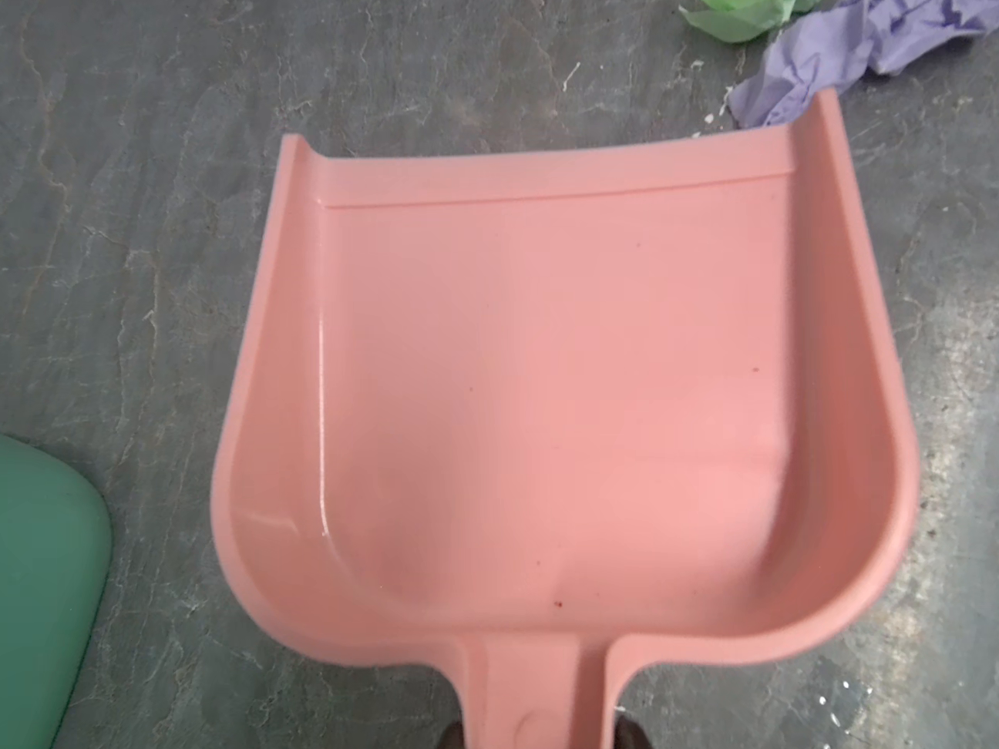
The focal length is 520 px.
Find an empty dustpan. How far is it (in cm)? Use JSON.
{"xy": [563, 398], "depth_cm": 14.1}
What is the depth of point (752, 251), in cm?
14.3
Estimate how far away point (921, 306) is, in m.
0.194
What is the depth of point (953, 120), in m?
0.205
